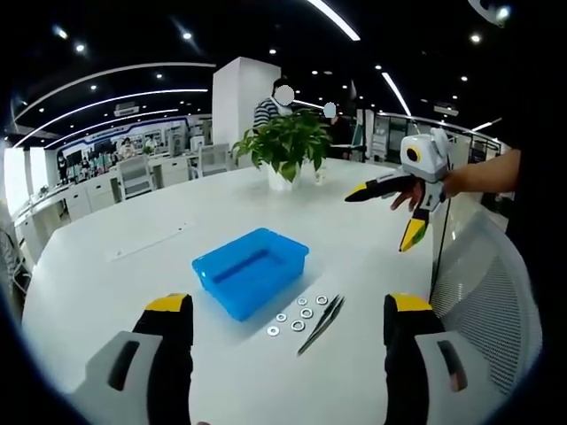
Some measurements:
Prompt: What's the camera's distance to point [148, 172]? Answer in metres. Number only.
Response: 1.946

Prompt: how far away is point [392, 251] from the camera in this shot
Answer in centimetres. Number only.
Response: 38.1

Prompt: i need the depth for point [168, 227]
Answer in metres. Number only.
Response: 0.477

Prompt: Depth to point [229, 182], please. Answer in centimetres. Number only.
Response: 92.5

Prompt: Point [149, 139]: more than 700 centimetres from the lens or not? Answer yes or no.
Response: no

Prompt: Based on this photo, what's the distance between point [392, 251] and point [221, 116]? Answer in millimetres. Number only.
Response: 3703

